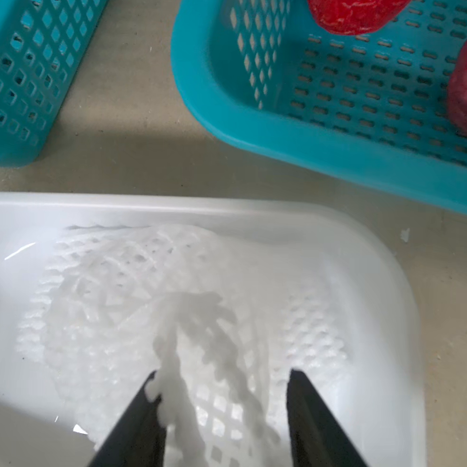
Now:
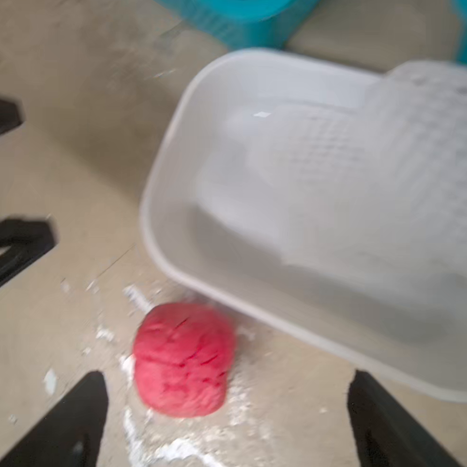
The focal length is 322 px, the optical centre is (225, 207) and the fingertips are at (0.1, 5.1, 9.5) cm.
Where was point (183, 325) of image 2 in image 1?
out of view
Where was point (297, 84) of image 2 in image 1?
[45, 217]
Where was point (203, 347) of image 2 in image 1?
out of view
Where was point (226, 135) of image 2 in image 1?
[0, 291]
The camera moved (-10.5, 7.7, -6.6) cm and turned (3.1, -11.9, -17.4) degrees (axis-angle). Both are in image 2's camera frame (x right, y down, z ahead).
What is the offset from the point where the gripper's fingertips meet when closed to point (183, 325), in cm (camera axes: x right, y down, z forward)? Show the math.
Match in image 1: out of view, so can't triangulate
Depth ≈ 20.7 cm
Right of the camera ≈ -2.7 cm
Down from the camera ≈ 7.1 cm
Offset = (right, down, depth) - fingertips = (-2.7, 7.1, 20.7) - (0.1, 5.1, 9.5) = (-2.8, 2.0, 11.2) cm
Would the fingertips close on that exact spot? no
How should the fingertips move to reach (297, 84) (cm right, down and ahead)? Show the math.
Match in image 1: (45, 217)
Lens distortion: small
Without the rotation = (45, 217) rotated by (-3.1, 11.9, 17.4) degrees = (126, 193)
Shift in x = 126 - 297 = -171 px
Pixels from centre = 126 - 225 = -99 px
Depth = (focal length * move right - pixels from centre * move ahead) / shift = (322 * (-10.5) - (-99) * (-6.6)) / (-171) = (-3381 - 653.4) / (-171) = -4034.4 / (-171) = 23.6 cm
Right of the camera ≈ 5.3 cm
Down from the camera ≈ -8.5 cm
Offset = (right, down, depth) - fingertips = (5.3, -8.5, 23.6) - (0.1, 5.1, 9.5) = (5.2, -13.6, 14.1) cm
Would the fingertips close on that exact spot? no
